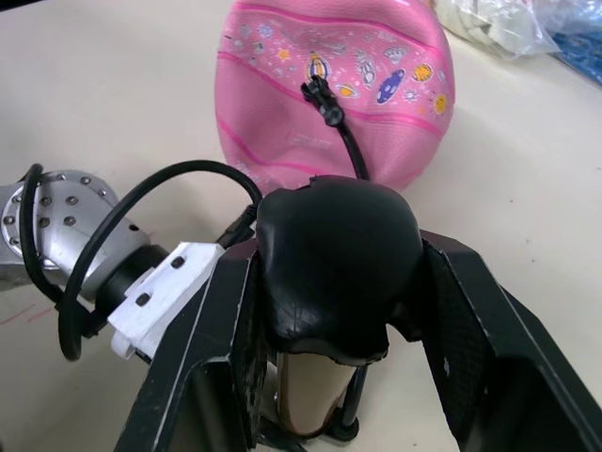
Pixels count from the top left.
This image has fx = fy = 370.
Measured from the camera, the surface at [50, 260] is 18 cm away.
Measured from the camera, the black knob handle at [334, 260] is 7 cm away.
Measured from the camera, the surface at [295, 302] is 7 cm away.
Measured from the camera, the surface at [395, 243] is 8 cm away.
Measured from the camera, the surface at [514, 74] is 44 cm away.
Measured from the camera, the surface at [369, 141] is 24 cm away.
